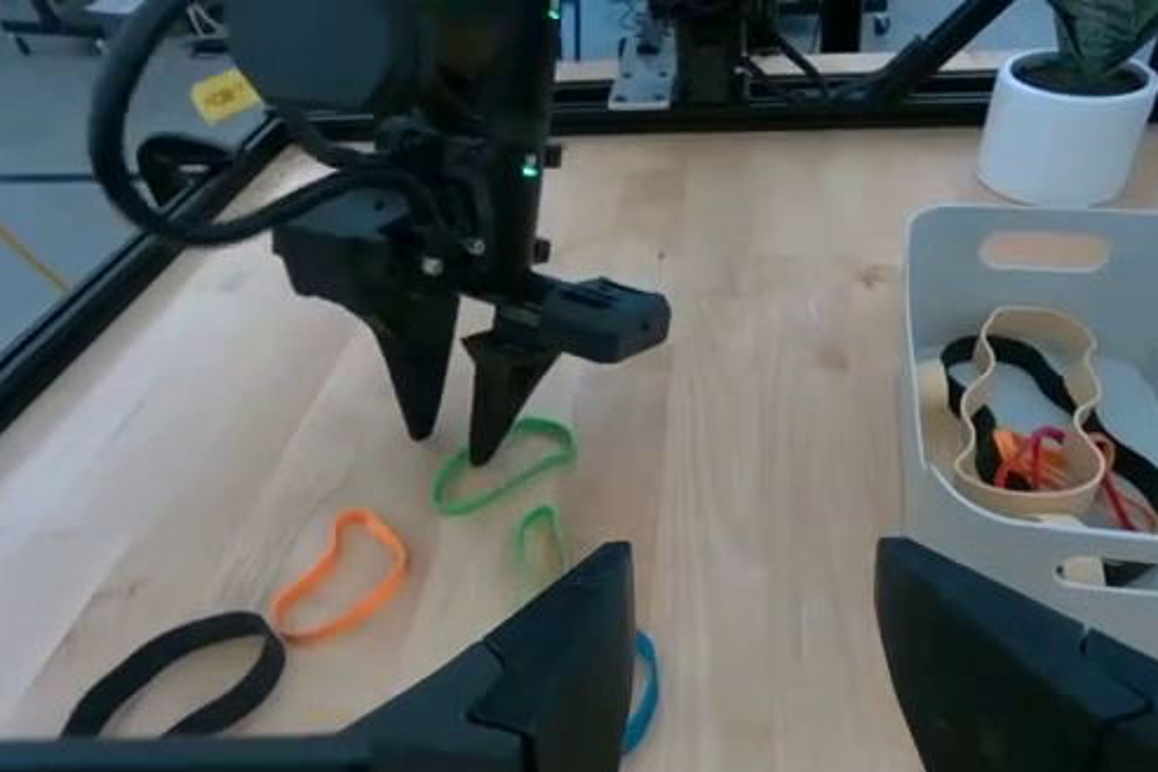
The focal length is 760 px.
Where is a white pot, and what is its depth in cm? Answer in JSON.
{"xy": [1062, 139], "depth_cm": 47.6}
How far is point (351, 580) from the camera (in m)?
0.312
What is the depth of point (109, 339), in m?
0.443
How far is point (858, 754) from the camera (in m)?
0.251
